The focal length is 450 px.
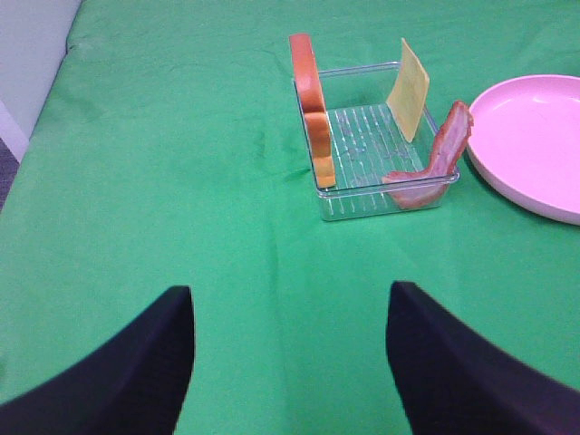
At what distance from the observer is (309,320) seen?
1.241ft

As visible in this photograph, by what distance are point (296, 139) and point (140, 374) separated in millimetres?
459

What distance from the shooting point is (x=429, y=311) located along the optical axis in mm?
99

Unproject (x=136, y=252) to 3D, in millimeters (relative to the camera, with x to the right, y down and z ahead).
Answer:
(-147, 53, 435)

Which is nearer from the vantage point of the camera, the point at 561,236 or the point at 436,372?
the point at 436,372

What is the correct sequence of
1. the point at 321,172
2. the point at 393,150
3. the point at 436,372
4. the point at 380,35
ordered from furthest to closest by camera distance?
the point at 380,35 > the point at 393,150 > the point at 321,172 > the point at 436,372

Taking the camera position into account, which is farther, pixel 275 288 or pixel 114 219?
pixel 114 219

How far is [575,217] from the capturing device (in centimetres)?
40.6

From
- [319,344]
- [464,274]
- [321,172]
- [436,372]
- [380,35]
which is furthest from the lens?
[380,35]

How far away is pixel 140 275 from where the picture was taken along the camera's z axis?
418mm

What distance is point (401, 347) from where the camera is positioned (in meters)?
0.108

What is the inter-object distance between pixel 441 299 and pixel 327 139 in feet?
0.571

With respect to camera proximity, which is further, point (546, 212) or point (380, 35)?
point (380, 35)

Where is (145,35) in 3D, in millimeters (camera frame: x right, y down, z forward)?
(-223, -253, 704)

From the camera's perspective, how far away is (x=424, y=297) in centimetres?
10.7

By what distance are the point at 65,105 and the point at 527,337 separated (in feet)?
1.930

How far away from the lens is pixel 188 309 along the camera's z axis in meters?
0.114

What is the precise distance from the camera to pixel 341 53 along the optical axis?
64.1 cm

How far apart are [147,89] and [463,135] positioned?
16.43 inches

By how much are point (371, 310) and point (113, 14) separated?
66.1 cm

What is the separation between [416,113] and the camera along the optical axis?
48.7 cm

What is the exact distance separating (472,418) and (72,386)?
0.211 ft

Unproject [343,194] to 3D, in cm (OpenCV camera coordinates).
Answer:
(5.1, -0.3, 41.4)
